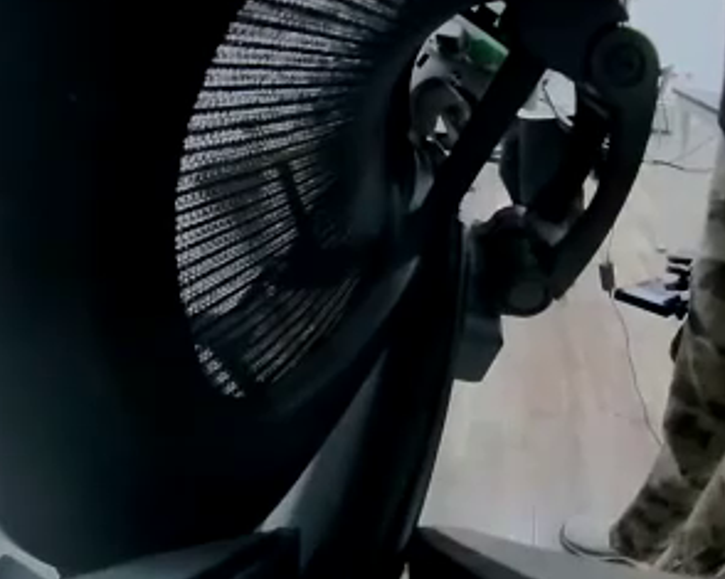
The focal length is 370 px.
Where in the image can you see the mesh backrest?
(274,134)

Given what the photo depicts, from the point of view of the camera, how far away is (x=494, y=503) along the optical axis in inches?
34.59

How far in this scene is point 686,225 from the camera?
174.9cm

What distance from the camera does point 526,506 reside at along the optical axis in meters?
0.85

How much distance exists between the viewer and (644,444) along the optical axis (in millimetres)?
888

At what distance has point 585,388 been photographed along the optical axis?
111.4 centimetres

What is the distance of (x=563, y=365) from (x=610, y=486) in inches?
18.59

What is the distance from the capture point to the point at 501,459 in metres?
0.98

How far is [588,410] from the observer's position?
41.02 inches

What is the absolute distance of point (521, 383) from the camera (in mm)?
1202

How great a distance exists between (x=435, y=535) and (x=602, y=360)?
138.8 centimetres

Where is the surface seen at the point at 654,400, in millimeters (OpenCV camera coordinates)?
(952, 326, 994)

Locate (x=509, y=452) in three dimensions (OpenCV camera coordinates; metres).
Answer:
(0.444, 0.475, 0.999)
